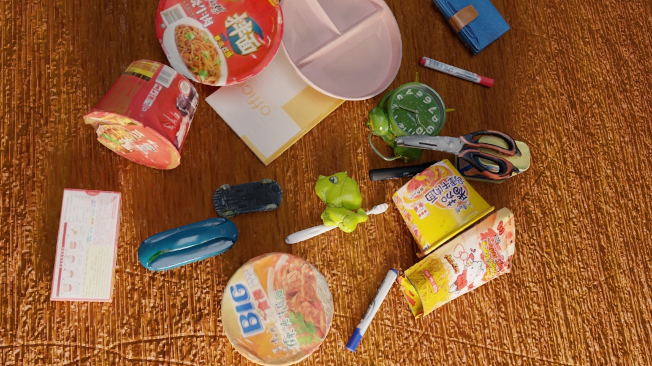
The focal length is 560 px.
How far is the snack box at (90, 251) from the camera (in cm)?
79.0
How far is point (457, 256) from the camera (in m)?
0.868
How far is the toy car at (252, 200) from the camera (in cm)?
86.2
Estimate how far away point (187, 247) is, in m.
0.778
